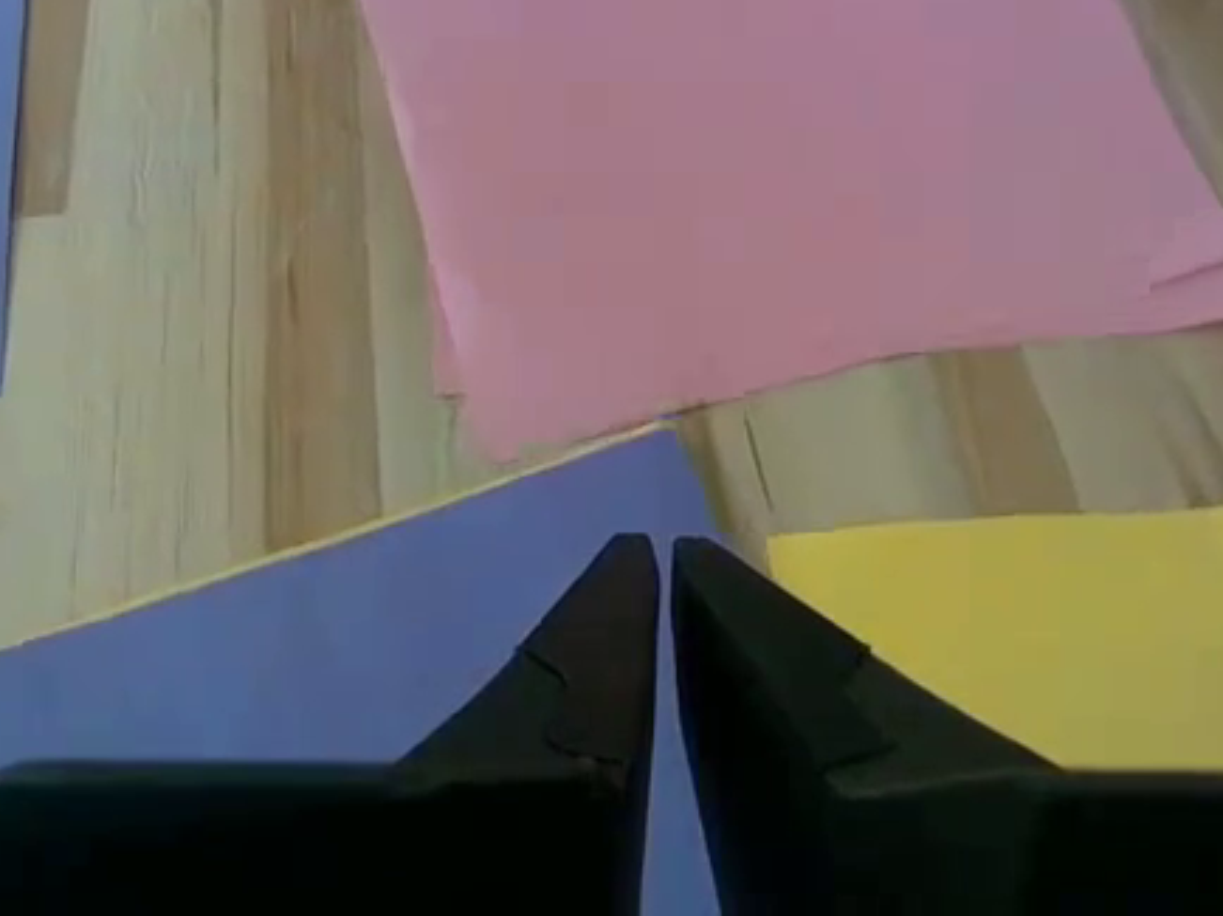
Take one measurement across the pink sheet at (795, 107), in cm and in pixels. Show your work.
Physical size ≈ 24.1 cm
Edge pixels: (412, 180), (1135, 44)
Apparent size = √((1135 − 412)² + (180 − 44)²) = 736 px
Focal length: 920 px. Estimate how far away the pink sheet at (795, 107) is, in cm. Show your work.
Distance from the camera = focal length × physical size / apparent size = 920 × 24.1 / 736 = 30.1 cm
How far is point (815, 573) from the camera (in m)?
0.226
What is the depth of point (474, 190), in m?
0.270
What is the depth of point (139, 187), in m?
0.269
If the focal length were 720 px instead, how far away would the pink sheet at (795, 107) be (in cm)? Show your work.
Distance from the camera = focal length × physical size / apparent size = 720 × 24.1 / 736 = 23.6 cm
